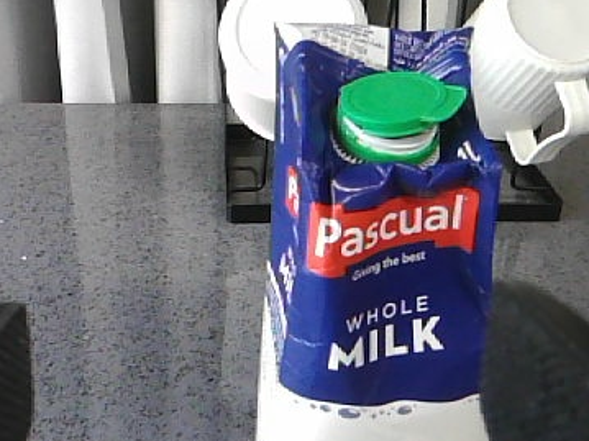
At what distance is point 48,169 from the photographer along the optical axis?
0.59 meters

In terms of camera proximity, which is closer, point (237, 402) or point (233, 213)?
point (237, 402)

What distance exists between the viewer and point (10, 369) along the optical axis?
98mm

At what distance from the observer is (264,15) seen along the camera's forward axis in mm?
450

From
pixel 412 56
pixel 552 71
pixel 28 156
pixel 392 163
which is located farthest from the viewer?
pixel 28 156

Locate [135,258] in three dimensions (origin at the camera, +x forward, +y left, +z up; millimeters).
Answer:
(492, 97, -23)

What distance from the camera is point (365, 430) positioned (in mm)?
246

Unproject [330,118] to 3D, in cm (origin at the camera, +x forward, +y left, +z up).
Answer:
(22.5, -1.0, 2.9)

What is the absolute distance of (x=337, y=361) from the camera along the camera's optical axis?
9.08 inches

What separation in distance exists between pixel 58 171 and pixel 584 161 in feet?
1.32

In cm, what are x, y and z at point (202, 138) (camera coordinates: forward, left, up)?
(63.8, 7.3, 6.5)

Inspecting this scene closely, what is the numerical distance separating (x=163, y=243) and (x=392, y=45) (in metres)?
0.29

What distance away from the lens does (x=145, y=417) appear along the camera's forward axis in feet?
1.26

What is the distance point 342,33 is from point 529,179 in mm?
363

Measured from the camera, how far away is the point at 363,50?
0.798 feet

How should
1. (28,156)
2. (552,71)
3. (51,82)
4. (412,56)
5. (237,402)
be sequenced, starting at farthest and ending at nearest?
(51,82) > (28,156) > (552,71) > (237,402) > (412,56)

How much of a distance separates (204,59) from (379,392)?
486 mm

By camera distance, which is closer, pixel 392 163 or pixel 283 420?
pixel 392 163

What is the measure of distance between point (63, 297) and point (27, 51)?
12.20 inches

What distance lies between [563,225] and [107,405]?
1.054ft

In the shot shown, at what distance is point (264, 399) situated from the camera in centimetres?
27.6

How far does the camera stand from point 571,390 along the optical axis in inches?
3.48

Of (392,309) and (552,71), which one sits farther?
(552,71)
